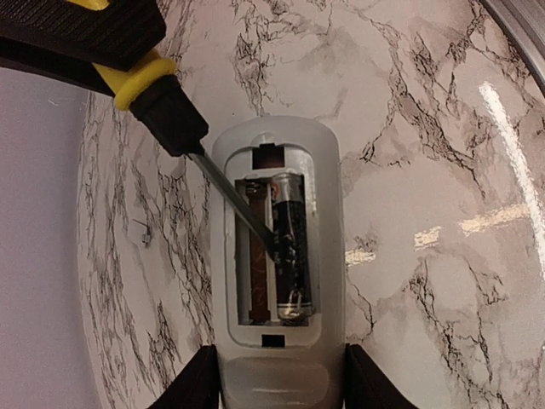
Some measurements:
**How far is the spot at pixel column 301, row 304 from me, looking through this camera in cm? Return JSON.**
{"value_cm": 8.1}

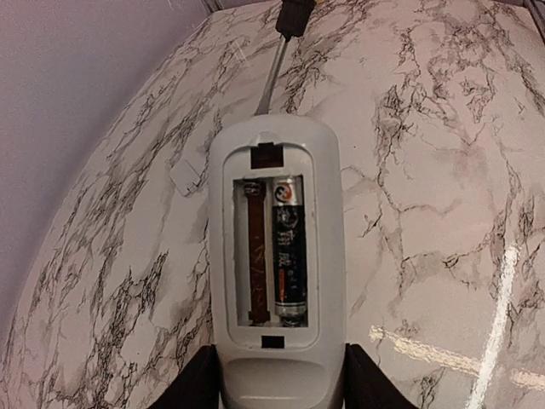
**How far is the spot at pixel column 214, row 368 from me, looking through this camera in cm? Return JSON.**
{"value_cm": 8.5}

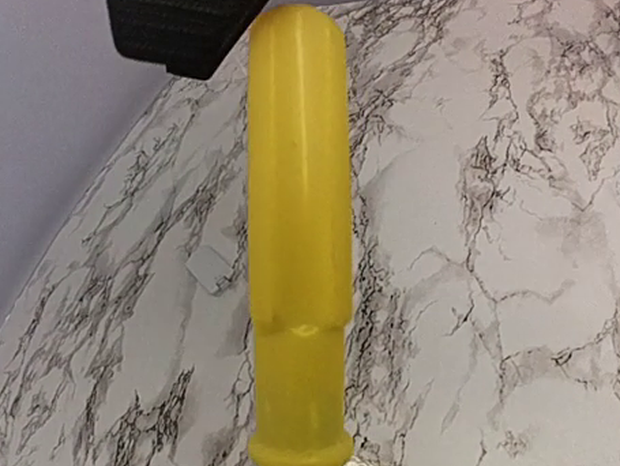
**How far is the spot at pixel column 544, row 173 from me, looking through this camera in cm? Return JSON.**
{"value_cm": 32.6}

